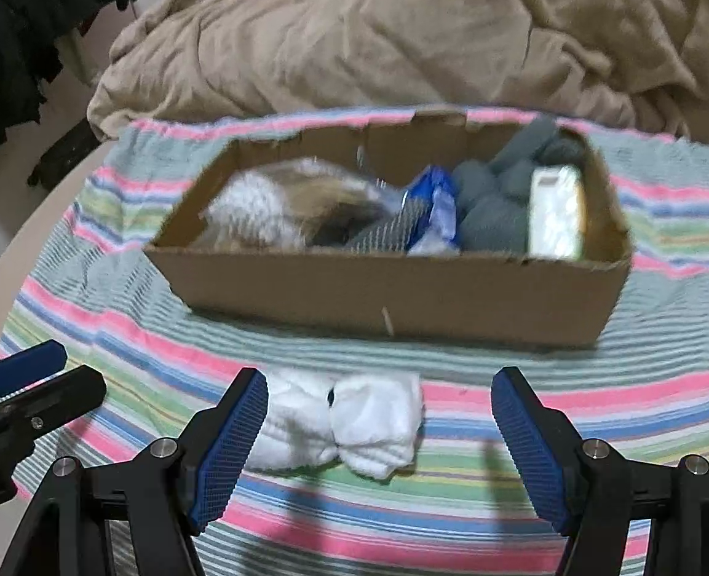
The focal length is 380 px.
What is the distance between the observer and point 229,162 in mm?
267

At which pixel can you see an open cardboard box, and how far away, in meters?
[398,299], 0.172 meters

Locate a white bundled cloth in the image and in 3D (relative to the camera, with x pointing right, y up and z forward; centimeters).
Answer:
(345,425), at (-0.4, -5.6, 14.7)

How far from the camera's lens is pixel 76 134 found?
3.987 ft

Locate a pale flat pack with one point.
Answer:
[556, 210]

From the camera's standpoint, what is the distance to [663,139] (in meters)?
0.248

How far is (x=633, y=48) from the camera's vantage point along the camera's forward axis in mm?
231

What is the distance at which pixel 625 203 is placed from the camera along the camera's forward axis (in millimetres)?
229

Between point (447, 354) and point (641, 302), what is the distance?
0.125 m

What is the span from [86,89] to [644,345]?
2030mm

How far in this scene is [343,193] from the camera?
0.197 meters

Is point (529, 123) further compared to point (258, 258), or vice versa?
point (529, 123)

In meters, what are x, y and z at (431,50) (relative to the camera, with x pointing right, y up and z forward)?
(0.071, 0.227, 0.305)

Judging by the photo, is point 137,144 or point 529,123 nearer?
point 529,123

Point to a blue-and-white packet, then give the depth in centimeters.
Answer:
(435, 212), 19.1 centimeters

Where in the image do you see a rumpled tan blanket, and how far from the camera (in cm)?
[478, 22], 27.4 cm

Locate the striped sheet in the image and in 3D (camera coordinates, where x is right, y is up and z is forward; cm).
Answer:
(692,391), at (17.6, -5.8, 13.4)

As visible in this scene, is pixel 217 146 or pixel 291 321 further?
pixel 217 146

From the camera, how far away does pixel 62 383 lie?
118mm

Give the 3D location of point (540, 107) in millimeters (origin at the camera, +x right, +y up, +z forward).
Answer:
(170, 167, 292)

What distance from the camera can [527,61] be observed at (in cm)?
27.0

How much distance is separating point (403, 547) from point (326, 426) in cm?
6.5

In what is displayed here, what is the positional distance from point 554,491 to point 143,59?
729 millimetres
